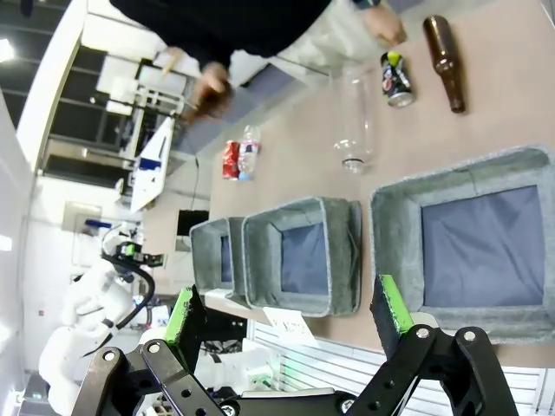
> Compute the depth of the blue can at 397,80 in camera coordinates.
Looks like 51.2 centimeters.
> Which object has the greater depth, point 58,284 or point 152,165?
Point 58,284 is further.
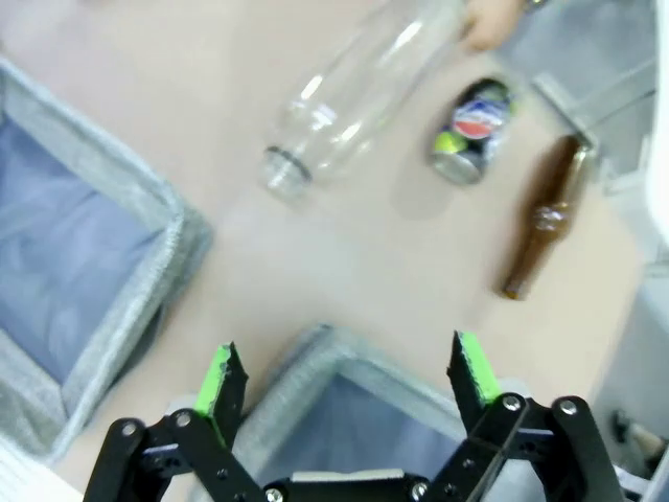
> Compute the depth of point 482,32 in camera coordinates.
Looks like 34.0 centimeters.
